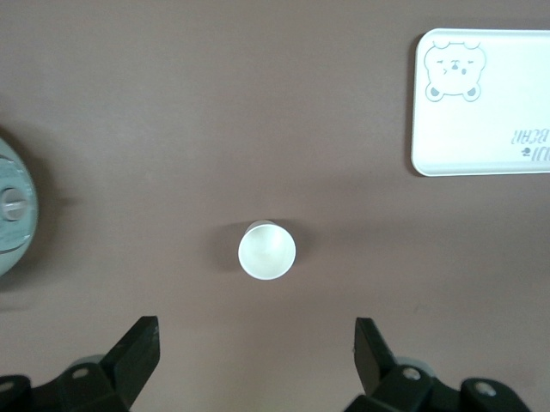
The breadth of the cup is about seven centimetres.
The range from the camera to the cup is forty-five centimetres.
